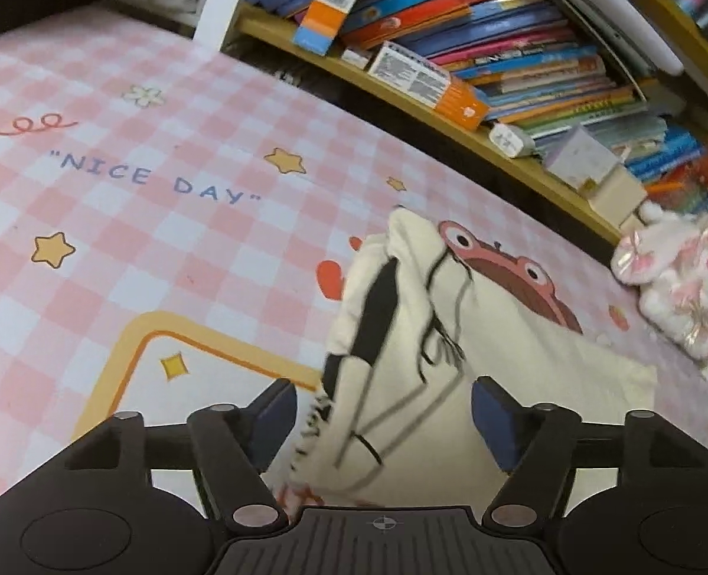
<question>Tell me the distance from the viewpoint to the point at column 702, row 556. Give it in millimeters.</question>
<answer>38 mm</answer>
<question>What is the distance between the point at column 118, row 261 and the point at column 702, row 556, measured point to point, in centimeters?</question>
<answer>25.2 cm</answer>
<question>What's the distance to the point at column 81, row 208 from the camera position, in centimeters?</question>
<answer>21.9 cm</answer>
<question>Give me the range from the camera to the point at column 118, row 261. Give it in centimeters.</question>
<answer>21.2 cm</answer>
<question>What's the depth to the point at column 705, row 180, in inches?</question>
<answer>18.9 in</answer>
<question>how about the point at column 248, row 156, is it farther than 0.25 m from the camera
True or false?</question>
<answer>true</answer>
